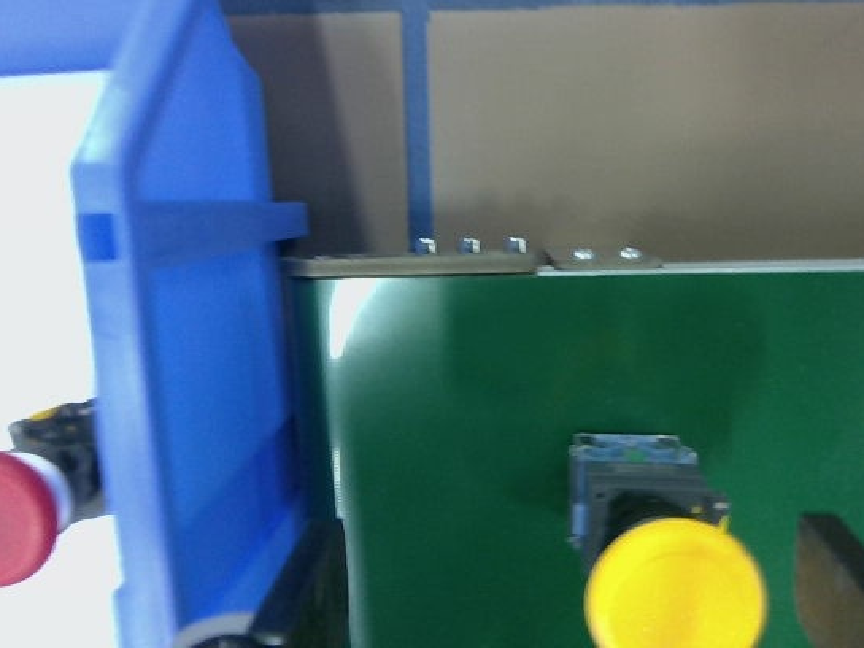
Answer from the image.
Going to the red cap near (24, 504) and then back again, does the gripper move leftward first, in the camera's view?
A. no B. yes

B

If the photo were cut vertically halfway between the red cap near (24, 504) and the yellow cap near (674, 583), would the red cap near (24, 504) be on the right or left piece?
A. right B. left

B

